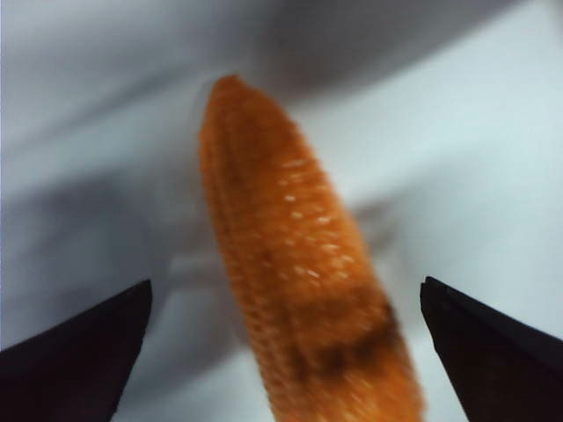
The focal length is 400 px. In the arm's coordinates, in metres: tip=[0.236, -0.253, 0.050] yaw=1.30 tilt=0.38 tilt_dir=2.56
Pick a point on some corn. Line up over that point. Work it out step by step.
Corn: at (327, 343)
Where the gripper would land: (287, 292)
Gap right in the image ≈ 0.009 m
Gap up in the image ≈ -0.010 m
Image right, in the arm's axes = (cos(yaw), sin(yaw)) = (cos(1.30), sin(1.30)) = (0.267, 0.964)
Image up, in the arm's axes = (-sin(yaw), cos(yaw)) = (-0.964, 0.267)
Move = gap right × image right + gap up × image up = 0.009 × (0.267, 0.964) + (-0.010) × (-0.964, 0.267) = (0.012, 0.006) m
Goal = tip + move = (0.236, -0.253) + (0.012, 0.006) = (0.248, -0.247) m
Length of the move = √(0.012² + 0.006²) = 0.013 m
Lined up to begin with (within 0.02 m)? 0.013 < 0.02, so yes
